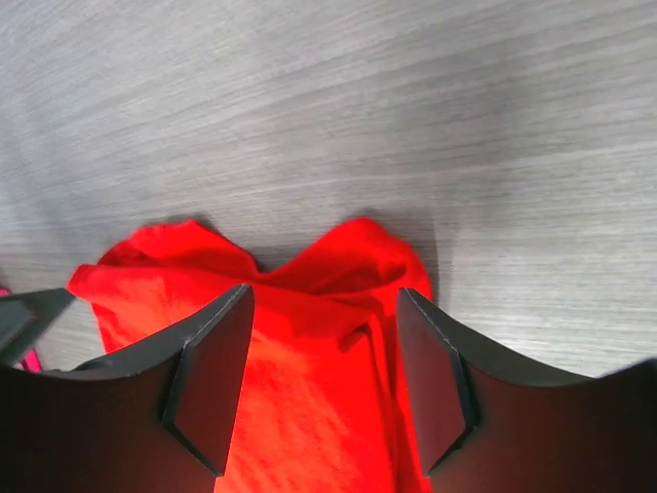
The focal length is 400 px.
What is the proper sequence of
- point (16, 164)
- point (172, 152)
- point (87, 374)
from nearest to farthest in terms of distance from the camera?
point (87, 374)
point (172, 152)
point (16, 164)

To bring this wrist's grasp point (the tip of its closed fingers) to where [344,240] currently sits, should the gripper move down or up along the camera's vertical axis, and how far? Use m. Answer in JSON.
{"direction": "up", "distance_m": 0.020}

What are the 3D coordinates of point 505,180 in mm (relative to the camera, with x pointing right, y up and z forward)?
(70, 26, 160)

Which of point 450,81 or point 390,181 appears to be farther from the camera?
point 390,181

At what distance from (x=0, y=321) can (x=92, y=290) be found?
5.3cm

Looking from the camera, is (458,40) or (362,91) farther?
(362,91)

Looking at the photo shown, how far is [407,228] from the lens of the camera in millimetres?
188

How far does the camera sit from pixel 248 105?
0.208 metres

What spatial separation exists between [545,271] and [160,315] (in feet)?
0.713

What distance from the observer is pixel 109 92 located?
0.258 meters

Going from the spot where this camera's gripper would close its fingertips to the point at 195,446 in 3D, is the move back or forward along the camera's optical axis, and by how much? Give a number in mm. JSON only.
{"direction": "back", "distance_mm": 63}

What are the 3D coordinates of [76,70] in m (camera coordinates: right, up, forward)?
(-0.169, 0.117, 0.266)

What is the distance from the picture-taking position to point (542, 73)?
143mm

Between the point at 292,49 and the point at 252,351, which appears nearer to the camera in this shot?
the point at 292,49

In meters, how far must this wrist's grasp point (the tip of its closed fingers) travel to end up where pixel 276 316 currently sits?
0.056

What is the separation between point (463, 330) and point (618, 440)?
60 millimetres

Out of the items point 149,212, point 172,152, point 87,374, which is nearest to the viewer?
point 87,374

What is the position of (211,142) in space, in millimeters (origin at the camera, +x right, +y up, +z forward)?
(-67, 59, 229)

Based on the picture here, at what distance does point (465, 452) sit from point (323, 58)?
0.542ft

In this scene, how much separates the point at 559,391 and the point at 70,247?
394 mm

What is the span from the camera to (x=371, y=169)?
0.615 ft

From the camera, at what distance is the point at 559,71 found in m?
0.140

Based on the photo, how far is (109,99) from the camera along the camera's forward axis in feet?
0.852

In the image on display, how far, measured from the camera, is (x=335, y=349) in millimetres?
189

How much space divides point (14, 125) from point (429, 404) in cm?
38.7

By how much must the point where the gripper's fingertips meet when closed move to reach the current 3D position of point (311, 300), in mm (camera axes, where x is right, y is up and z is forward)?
(-6, -8, 46)

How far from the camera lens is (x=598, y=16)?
13.0 cm
